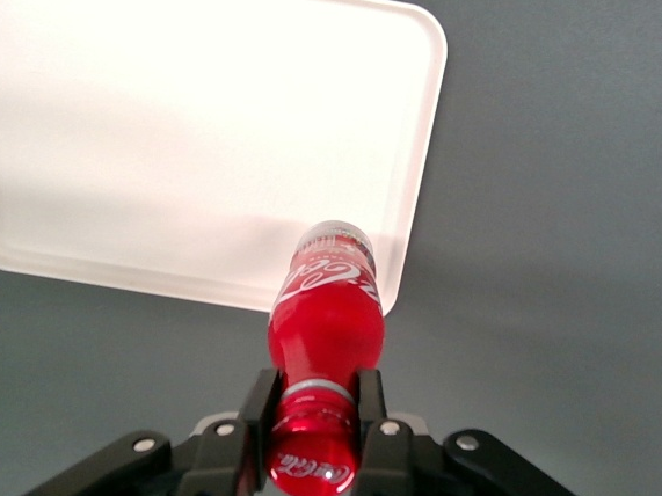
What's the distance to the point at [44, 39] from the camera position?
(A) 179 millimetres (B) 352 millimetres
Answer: B
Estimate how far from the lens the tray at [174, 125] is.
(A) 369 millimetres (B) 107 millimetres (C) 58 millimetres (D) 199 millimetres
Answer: A
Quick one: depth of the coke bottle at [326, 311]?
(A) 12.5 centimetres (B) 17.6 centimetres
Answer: B
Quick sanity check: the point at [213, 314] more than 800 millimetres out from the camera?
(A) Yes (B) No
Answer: B
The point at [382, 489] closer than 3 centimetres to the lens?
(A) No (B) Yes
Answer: A
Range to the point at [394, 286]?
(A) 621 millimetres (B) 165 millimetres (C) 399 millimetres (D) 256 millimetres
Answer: C
